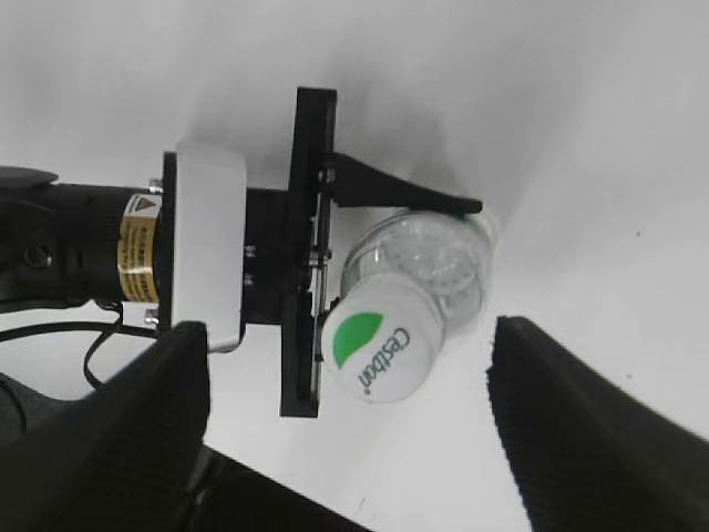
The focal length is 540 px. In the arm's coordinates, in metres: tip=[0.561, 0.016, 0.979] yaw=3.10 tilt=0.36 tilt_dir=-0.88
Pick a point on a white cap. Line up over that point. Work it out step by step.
White cap: at (382, 335)
Spot straight below the gripper: (374, 322)
Error right in the picture ≈ 0.003 m
Error up in the picture ≈ -0.004 m
Picture right, in the arm's axes = (cos(yaw), sin(yaw)) = (cos(3.10), sin(3.10)) = (-0.999, 0.042)
Picture up, in the arm's axes = (-sin(yaw), cos(yaw)) = (-0.042, -0.999)
Move = error right * picture right + error up * picture up = 0.003 * (-0.999, 0.042) + (-0.004) * (-0.042, -0.999) = (-0.003, 0.004) m
Goal = tip + move = (0.561, 0.016) + (-0.003, 0.004) = (0.558, 0.020) m
Distance to move = sqrt((-0.003)^2 + 0.004^2) = 0.005 m
Lined up before the move (within 0.02 m)? 0.005 < 0.02, so yes
